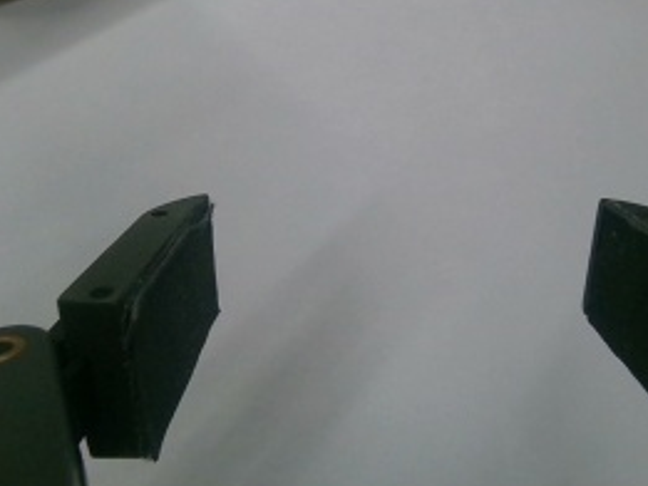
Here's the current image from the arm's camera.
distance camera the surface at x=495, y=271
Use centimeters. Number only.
18.3
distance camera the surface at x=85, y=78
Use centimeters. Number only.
19.5
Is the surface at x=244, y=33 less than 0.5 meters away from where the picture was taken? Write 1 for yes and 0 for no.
1
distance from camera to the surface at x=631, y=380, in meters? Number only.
0.172
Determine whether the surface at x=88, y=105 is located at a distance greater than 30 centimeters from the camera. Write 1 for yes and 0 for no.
0
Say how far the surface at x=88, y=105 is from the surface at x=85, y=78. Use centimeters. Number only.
1.3
